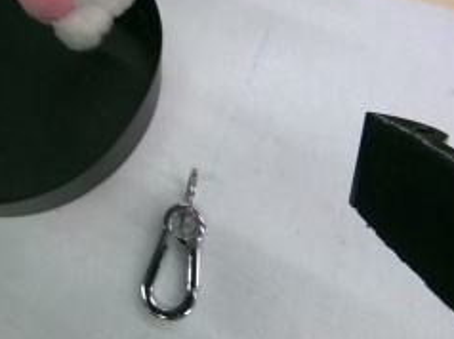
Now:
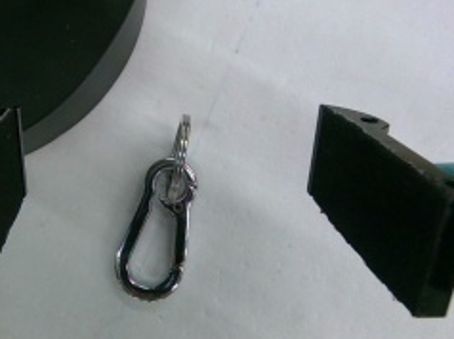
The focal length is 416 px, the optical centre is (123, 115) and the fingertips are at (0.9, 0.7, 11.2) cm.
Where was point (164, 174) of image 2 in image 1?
[178, 216]
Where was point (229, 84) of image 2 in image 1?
[228, 145]
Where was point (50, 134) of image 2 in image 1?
[88, 185]
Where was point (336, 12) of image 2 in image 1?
[310, 87]
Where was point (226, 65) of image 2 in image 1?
[225, 130]
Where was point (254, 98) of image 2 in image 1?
[248, 155]
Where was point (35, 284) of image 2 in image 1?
[75, 310]
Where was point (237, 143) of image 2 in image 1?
[236, 191]
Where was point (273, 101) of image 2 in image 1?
[264, 158]
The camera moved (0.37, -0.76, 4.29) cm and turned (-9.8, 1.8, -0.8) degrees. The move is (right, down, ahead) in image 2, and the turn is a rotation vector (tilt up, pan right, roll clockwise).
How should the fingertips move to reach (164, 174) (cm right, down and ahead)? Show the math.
In image 1: (178, 216)
Lens distortion: small
Without the rotation = (178, 216) rotated by (9.8, -1.8, 0.8) degrees = (163, 143)
Parallax in y = 143 − 174 = -31 px
Pixels from centre = 143 − 115 = 28 px
Depth = (focal length × move down − pixels from centre × move ahead) ÷ parallax = (416 × (-0.76) − 28 × 4.29) ÷ (-31) = (-316.16 − 120.12) ÷ (-31) = -436.28 ÷ (-31) = 14.1 cm
Right of the camera = (x − centre x) × depth ÷ focal length = (164 − 123) × 14.1 ÷ 416 = 1.4 cm
Down from the camera = (y − centre y) × depth ÷ focal length = (174 − 115) × 14.1 ÷ 416 = 2.0 cm
From the fingertips = (right, down, depth) − fingertips = (1.4, 2.0, 14.1) − (0.9, 0.7, 11.2) = (0.5, 1.3, 2.9) cm
Between the fingers? no
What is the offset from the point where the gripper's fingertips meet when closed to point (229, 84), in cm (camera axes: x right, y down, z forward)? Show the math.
In image 1: (228, 145)
Lens distortion: small
Without the rotation = (228, 145) rotated by (9.8, -1.8, 0.8) degrees = (214, 75)
Parallax in x = 214 − 229 = -15 px
Pixels from centre = 214 − 123 = 91 px
Depth = (focal length × move right − pixels from centre × move ahead) ÷ parallax = (416 × 0.37 − 91 × 4.29) ÷ (-15) = (153.92 − 390.39) ÷ (-15) = -236.47 ÷ (-15) = 15.8 cm
Right of the camera = (x − centre x) × depth ÷ focal length = (229 − 123) × 15.8 ÷ 416 = 4.0 cm
Down from the camera = (y − centre y) × depth ÷ focal length = (84 − 115) × 15.8 ÷ 416 = -1.2 cm
From the fingertips = (right, down, depth) − fingertips = (4.0, -1.2, 15.8) − (0.9, 0.7, 11.2) = (3.1, -1.9, 4.6) cm
Between the fingers? no
